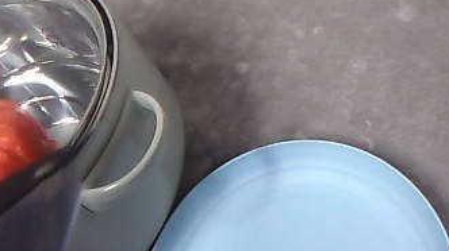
How much more forward travel do the fingers need to be level with the blue plate seen at (313, 235)?
=> Around 0.226 metres to go.
Relative to my gripper, is the blue plate seen at (313, 235) on the left or the right?
=> Should be right.
As viewed from the wrist camera, by how much is the blue plate seen at (313, 235) above or below the gripper's line?
=> Go 0.200 metres down.
Before grasping the lid seen at (31, 39), should you move the gripper right? Reply YES or NO.
=> NO.
How much farther forward along the tool axis is the lid seen at (31, 39) than the fingertips?
=> About 0.342 metres, forward only.
